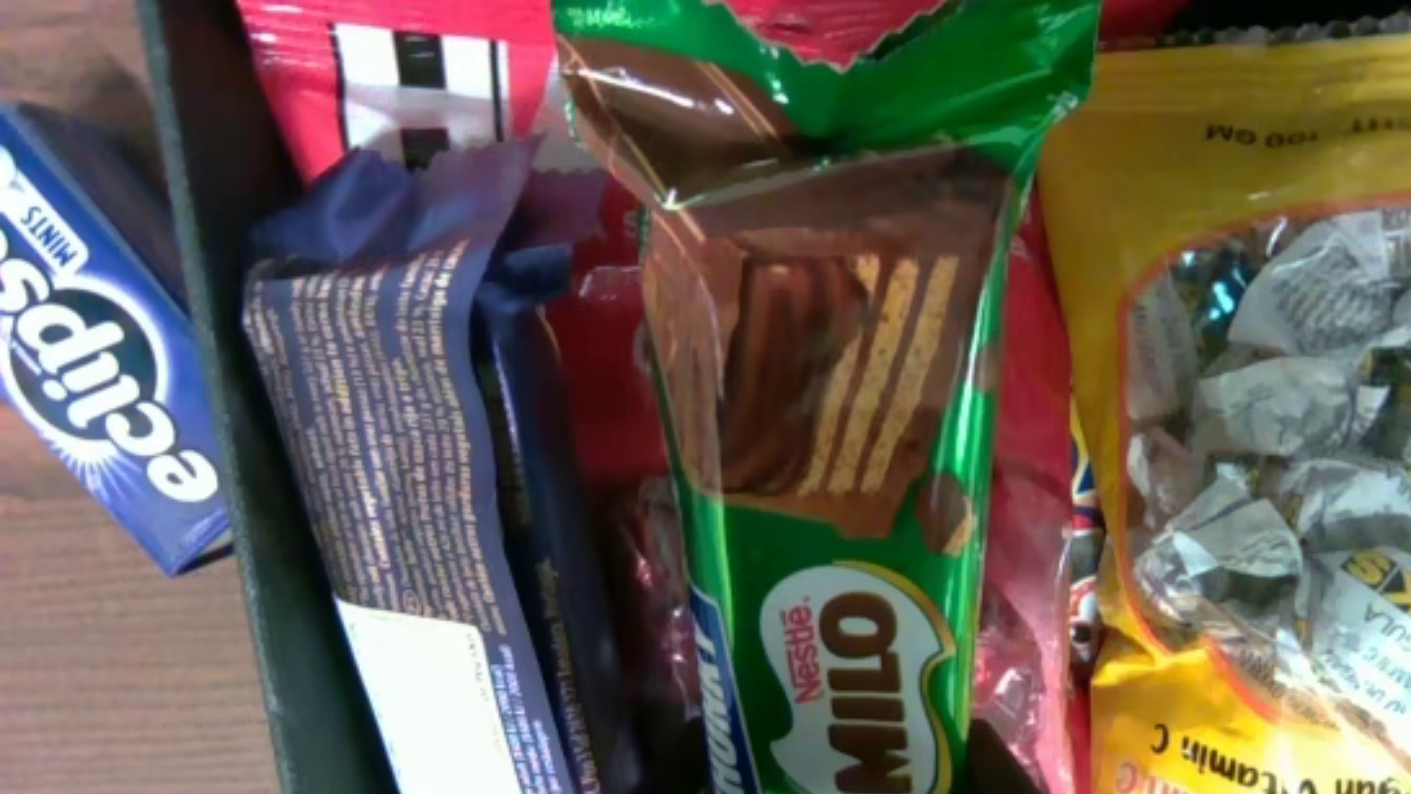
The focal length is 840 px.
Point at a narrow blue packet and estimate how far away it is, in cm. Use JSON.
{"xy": [96, 353], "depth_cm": 14.5}
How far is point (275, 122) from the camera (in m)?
0.092
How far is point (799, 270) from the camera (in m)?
0.067
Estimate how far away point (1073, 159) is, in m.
0.110
